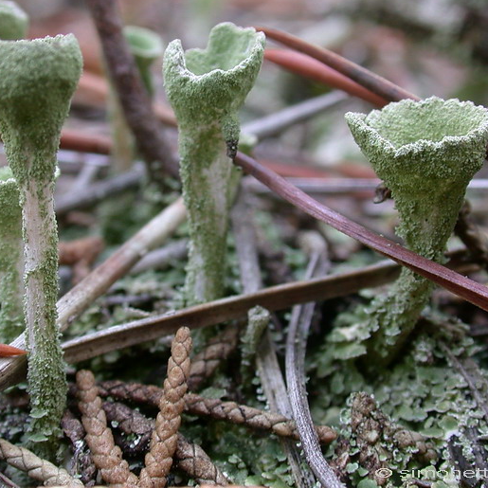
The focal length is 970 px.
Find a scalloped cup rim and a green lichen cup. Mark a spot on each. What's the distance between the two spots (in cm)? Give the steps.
Scalloped cup rim: at (423, 142), depth: about 4.7 cm
Green lichen cup: at (31, 159), depth: about 4.8 cm
Offset in the image plane: about 1.9 cm
Depth offset = 4.8 - 4.7 = 0.1 cm
Straight-line distance = sqrt(offset in the image plane^2 + depth offset^2) = sqrt(1.9^2 + 0.1^2) = 1.9 cm
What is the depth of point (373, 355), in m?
0.057
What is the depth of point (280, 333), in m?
0.059
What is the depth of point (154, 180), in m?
0.071
